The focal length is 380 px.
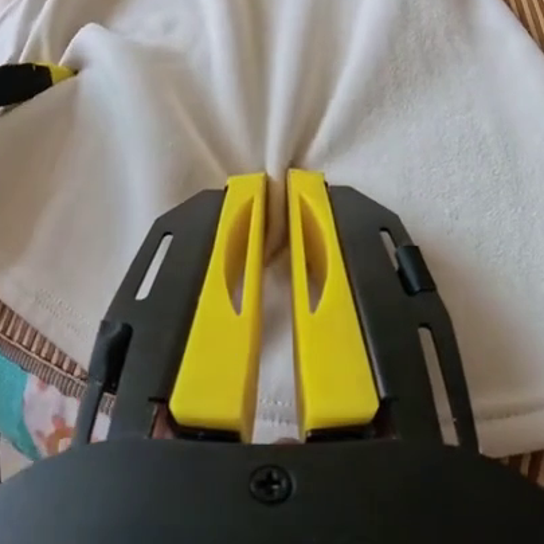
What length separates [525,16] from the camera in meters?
0.144

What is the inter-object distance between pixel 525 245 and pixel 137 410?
129 mm

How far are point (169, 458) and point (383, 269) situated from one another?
0.061 metres

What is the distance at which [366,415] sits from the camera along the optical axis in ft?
0.215

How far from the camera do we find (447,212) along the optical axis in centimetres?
12.6

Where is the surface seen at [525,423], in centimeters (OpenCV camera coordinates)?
(8.0, 5.2, 10.3)

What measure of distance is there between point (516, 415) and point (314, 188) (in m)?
0.098

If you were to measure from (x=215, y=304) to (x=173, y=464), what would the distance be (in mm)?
36

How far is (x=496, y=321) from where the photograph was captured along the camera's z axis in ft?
0.374

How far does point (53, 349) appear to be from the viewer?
15.3cm

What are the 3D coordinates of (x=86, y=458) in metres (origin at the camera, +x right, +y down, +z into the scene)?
(-0.028, 0.030, 0.052)

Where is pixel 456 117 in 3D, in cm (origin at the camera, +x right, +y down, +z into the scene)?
(7.6, -6.0, 13.3)

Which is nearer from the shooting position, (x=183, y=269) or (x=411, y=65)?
(x=183, y=269)

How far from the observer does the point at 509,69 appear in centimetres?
13.1

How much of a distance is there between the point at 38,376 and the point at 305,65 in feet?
0.614

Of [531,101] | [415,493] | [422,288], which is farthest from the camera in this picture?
[531,101]

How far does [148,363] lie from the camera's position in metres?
0.071

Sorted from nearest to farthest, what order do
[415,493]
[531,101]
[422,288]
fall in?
[415,493] < [422,288] < [531,101]

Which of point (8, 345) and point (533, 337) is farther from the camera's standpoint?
point (8, 345)

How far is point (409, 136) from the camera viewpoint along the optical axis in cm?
13.7

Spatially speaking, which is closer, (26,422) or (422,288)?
(422,288)

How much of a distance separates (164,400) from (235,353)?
0.016m

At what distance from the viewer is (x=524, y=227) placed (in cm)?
11.7
